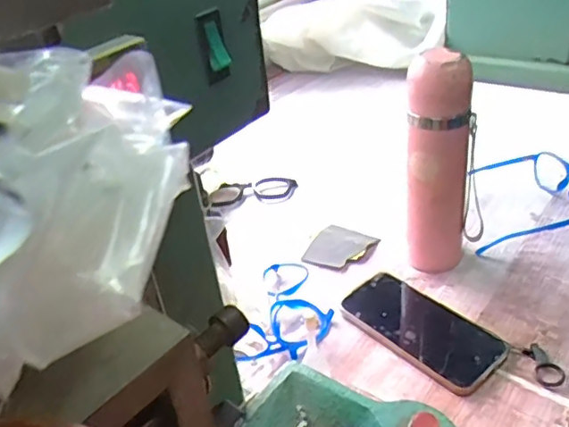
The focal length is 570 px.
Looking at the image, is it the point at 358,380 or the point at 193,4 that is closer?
the point at 193,4

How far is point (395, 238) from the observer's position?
683 millimetres

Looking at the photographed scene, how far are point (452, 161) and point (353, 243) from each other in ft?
0.55

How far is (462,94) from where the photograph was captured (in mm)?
533

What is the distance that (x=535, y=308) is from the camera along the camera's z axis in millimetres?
584

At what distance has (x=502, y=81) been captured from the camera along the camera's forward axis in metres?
1.13

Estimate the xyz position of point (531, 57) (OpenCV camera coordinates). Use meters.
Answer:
(0.453, -0.286, 1.043)

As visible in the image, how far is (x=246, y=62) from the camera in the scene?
0.27 metres

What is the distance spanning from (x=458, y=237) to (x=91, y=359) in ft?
1.79

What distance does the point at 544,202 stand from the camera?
0.73m

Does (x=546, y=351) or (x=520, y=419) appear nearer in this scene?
(x=520, y=419)

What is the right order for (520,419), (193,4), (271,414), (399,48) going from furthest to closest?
(399,48), (520,419), (271,414), (193,4)

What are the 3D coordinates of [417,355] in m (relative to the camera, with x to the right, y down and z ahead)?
(0.129, 0.137, 0.551)

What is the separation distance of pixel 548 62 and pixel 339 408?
82.9 cm

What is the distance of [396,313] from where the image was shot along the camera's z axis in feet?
1.93

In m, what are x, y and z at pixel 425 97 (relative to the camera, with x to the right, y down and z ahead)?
(0.135, -0.111, 0.544)

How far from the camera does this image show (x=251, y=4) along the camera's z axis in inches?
10.28

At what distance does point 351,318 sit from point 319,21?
744 mm

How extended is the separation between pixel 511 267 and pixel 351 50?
25.86 inches

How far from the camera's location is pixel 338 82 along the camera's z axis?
122.6 cm

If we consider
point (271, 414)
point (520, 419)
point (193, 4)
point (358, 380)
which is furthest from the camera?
point (358, 380)

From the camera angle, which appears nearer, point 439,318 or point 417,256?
point 439,318

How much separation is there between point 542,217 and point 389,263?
0.692 ft
